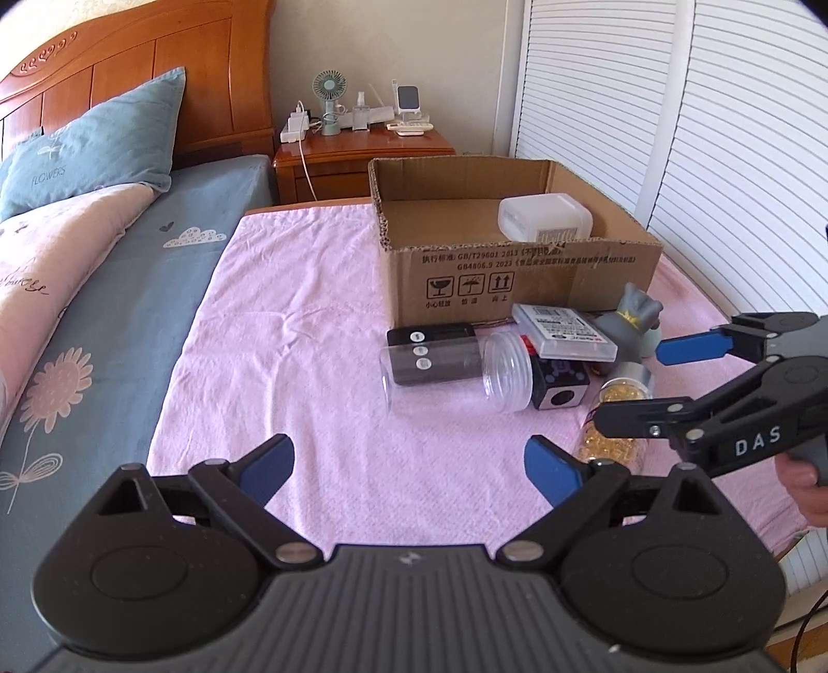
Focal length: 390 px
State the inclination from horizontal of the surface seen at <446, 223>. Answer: 2 deg
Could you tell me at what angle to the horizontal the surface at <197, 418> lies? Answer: 0 deg
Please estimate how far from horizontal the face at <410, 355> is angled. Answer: 4 deg
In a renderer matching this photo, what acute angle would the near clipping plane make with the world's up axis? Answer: 43 deg
